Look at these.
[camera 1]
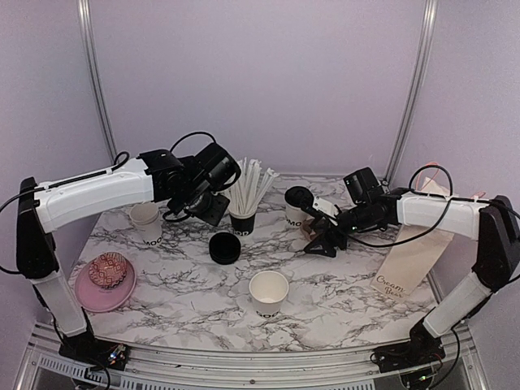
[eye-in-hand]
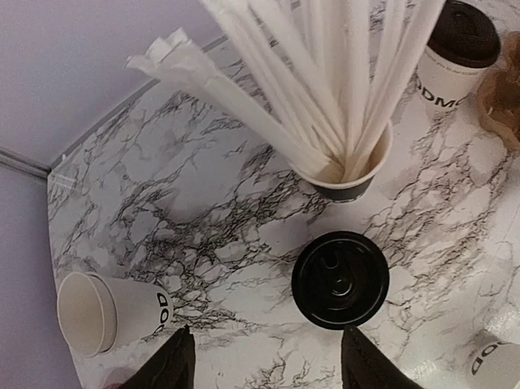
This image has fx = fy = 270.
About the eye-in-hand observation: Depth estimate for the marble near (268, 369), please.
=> 269 mm
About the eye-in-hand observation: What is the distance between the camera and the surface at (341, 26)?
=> 139 mm
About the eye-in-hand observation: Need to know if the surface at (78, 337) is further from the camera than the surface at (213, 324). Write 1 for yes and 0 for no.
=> 0
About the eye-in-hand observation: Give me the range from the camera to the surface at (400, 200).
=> 274 mm
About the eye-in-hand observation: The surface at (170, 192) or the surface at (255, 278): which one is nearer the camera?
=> The surface at (255, 278)
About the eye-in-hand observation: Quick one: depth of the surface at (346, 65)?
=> 162 mm
